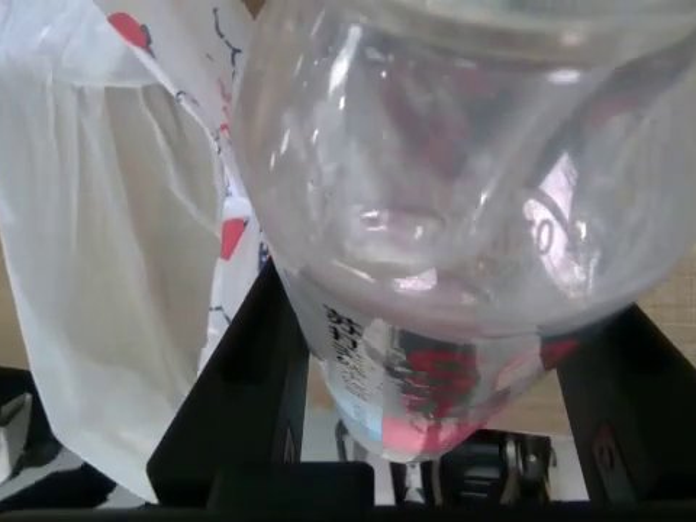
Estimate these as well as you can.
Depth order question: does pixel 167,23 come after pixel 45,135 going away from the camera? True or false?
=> False.
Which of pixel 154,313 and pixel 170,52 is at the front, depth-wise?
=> pixel 170,52
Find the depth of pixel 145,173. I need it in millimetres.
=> 408
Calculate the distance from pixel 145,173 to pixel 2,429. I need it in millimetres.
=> 1677
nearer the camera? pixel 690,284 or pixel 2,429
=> pixel 690,284
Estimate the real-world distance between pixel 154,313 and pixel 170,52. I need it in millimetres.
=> 207
